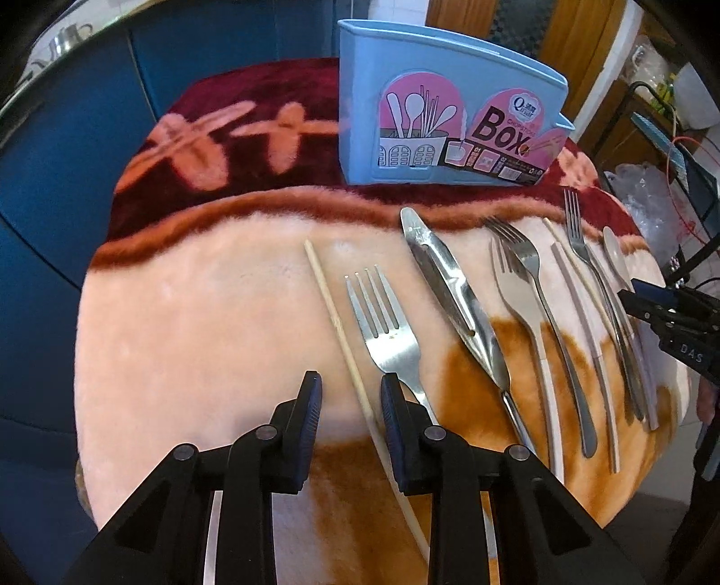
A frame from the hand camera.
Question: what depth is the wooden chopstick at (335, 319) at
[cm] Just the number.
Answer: 13.5

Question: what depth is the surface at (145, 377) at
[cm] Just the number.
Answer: 11.6

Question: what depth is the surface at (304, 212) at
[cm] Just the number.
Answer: 15.9

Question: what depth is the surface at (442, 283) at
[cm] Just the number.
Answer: 14.2

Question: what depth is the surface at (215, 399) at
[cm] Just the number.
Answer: 11.7

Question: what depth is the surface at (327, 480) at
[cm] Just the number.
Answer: 10.7

